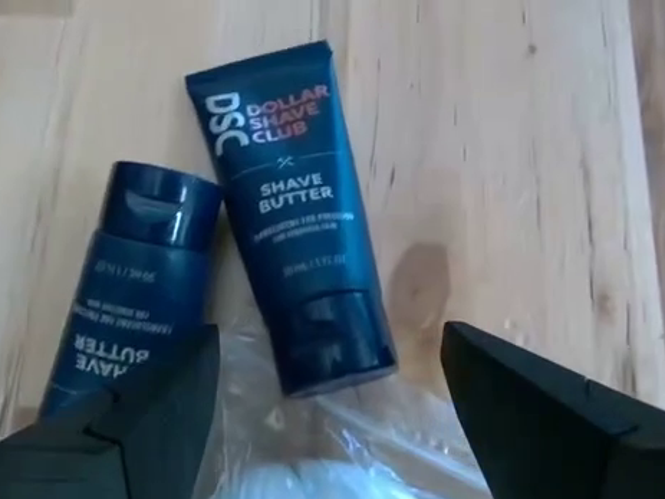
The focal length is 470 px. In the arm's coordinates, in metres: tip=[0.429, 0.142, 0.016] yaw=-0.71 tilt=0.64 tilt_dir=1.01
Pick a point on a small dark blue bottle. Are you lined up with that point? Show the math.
Small dark blue bottle: at (144, 285)
Spot straight below the gripper: (340, 338)
Gap right in the picture ~ -0.047 m
Gap up in the picture ~ 0.011 m
Picture right, in the arm's axes = (cos(yaw), sin(yaw)) = (cos(-0.71), sin(-0.71)) = (0.758, -0.652)
Picture up, in the arm's axes = (-sin(yaw), cos(yaw)) = (0.652, 0.758)
Move = gap right * picture right + gap up * picture up = -0.047 * (0.758, -0.652) + 0.011 * (0.652, 0.758) = (-0.028, 0.039) m
New position = tip + move = (0.429, 0.142) + (-0.028, 0.039) = (0.401, 0.181) m
Distance to move = sqrt((-0.028)**2 + 0.039**2) = 0.048 m
Lined up (within 0.02 m)? 0.048 >= 0.02, so no
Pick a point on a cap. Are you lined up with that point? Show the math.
Cap: at (160, 209)
Spot straight below the gripper: (340, 338)
Gap right in the picture ~ -0.042 m
Gap up in the picture ~ 0.029 m
Picture right, in the arm's axes = (cos(yaw), sin(yaw)) = (cos(-0.71), sin(-0.71)) = (0.758, -0.652)
Picture up, in the arm's axes = (-sin(yaw), cos(yaw)) = (0.652, 0.758)
Move = gap right * picture right + gap up * picture up = -0.042 * (0.758, -0.652) + 0.029 * (0.652, 0.758) = (-0.013, 0.049) m
New position = tip + move = (0.429, 0.142) + (-0.013, 0.049) = (0.416, 0.191) m
Distance to move = sqrt((-0.013)**2 + 0.049**2) = 0.051 m
Lined up (within 0.02 m)? 0.051 >= 0.02, so no
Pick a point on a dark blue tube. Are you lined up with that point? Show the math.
Dark blue tube: at (264, 98)
Spot straight below the gripper: (340, 338)
Gap right in the picture ~ -0.020 m
Gap up in the picture ~ 0.070 m
Picture right, in the arm's axes = (cos(yaw), sin(yaw)) = (cos(-0.71), sin(-0.71)) = (0.758, -0.652)
Picture up, in the arm's axes = (-sin(yaw), cos(yaw)) = (0.652, 0.758)
Move = gap right * picture right + gap up * picture up = -0.020 * (0.758, -0.652) + 0.070 * (0.652, 0.758) = (0.030, 0.066) m
New position = tip + move = (0.429, 0.142) + (0.030, 0.066) = (0.459, 0.208) m
Distance to move = sqrt(0.030**2 + 0.066**2) = 0.072 m
Lined up (within 0.02 m)? 0.072 >= 0.02, so no
